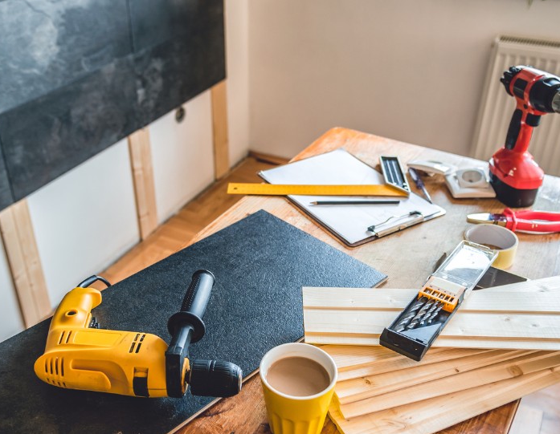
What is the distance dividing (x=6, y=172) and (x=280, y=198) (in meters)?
0.92

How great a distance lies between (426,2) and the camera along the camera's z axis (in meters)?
2.48

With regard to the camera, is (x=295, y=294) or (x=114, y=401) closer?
(x=114, y=401)

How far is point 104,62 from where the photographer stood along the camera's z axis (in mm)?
2071

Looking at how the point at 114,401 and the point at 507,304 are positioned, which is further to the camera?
the point at 507,304

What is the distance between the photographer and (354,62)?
2743 mm

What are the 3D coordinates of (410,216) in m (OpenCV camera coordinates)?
(0.29, 0.00, 1.35)

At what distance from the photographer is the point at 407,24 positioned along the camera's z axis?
2.55m

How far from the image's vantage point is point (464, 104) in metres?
2.61

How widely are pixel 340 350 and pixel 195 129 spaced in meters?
1.99

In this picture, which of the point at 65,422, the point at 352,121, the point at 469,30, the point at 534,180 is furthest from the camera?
the point at 352,121

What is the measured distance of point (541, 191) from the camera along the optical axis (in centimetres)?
147

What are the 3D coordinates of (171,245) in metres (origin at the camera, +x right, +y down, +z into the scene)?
(-0.47, 0.13, 2.56)

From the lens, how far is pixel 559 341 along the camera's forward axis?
962 millimetres

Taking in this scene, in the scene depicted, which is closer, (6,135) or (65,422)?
(65,422)

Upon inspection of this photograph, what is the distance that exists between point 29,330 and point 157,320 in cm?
22

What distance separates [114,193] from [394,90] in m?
1.33

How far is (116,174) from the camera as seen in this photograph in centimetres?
233

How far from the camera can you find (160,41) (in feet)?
7.60

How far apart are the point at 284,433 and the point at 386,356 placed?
8.9 inches

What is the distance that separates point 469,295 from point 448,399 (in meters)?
0.22

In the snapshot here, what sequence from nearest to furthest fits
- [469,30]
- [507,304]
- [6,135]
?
[507,304] → [6,135] → [469,30]

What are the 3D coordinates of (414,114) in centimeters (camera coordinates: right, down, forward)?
(61, -47, 274)
